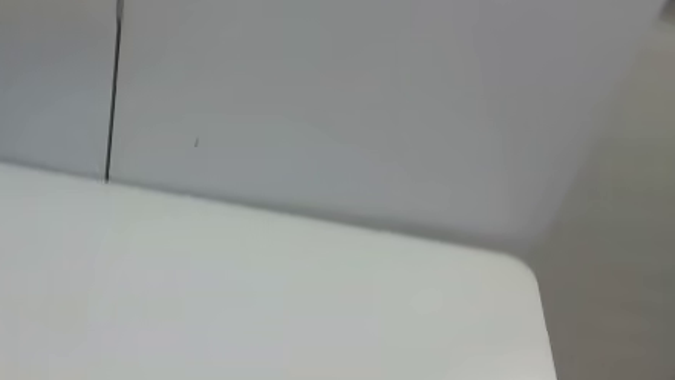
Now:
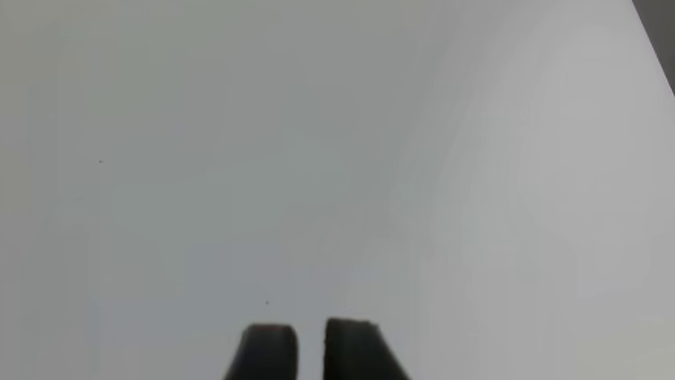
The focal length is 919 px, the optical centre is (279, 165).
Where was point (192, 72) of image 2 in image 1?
out of view
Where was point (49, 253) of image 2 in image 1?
out of view
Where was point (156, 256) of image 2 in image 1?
out of view
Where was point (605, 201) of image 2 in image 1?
out of view
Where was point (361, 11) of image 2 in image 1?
out of view
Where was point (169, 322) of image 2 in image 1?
out of view
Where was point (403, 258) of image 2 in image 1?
out of view
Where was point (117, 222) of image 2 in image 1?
out of view
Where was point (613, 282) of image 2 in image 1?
out of view
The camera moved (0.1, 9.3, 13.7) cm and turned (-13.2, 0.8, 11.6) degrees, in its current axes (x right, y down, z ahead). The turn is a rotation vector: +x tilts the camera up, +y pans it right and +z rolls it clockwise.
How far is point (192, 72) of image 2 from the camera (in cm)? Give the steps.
Same point in image 1: out of view, so can't triangulate
Estimated depth: about 53.4 cm
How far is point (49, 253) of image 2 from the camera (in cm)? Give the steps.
Same point in image 1: out of view, so can't triangulate
Estimated depth: about 45.0 cm
